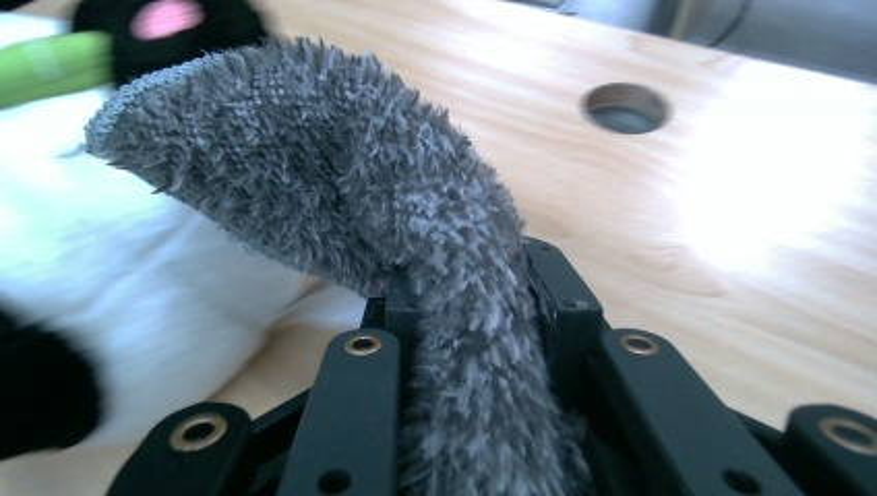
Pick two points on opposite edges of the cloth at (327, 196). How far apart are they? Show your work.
Real span ≈ 10.3 cm
Edges: (193, 60), (566, 439)
Apparent span = √((566 − 193)² + (439 − 60)²) = 532 px
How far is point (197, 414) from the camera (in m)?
0.060
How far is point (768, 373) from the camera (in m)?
0.169
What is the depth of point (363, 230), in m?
0.099
